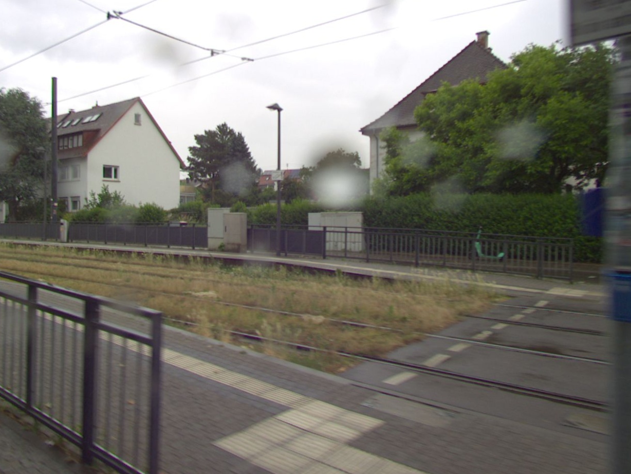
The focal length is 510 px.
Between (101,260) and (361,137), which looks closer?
(101,260)

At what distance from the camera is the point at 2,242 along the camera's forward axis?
1029 inches

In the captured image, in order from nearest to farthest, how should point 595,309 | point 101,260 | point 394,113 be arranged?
point 595,309
point 101,260
point 394,113

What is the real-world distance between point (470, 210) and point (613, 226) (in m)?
4.16

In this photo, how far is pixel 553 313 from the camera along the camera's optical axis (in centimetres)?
874

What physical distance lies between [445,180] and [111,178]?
33559 mm

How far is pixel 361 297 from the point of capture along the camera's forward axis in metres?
10.1

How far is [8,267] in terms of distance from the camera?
14.8m

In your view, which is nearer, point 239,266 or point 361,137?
point 239,266

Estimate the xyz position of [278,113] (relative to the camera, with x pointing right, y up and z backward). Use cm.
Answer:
(-117, 372, -1571)

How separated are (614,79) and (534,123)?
2.80m

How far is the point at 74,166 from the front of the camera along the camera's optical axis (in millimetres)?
43093

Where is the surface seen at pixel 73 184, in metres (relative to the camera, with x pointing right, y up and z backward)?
(-21.37, 4.47, -43.12)

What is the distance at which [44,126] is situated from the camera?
40.7 metres

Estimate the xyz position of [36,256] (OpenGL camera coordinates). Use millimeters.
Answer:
(-11173, -764, -19528)

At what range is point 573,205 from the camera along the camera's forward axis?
1709 cm

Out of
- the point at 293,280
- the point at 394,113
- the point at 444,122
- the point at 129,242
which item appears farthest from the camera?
the point at 394,113

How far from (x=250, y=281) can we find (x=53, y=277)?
5230 mm

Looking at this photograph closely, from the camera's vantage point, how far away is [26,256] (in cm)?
1961

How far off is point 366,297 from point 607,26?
26.5ft

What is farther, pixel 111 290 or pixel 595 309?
pixel 111 290

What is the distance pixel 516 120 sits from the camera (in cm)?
1957

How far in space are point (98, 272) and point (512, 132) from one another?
1402 cm
